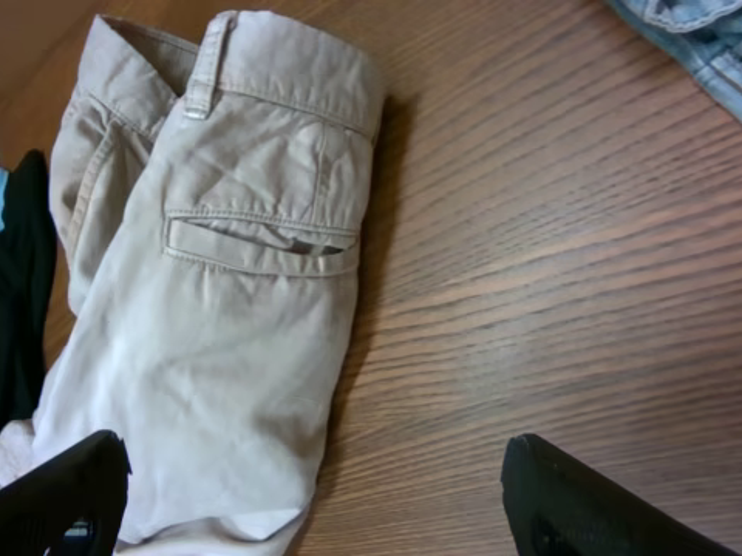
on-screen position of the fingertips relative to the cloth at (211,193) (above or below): below
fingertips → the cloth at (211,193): 16.5 cm
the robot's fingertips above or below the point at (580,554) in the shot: above
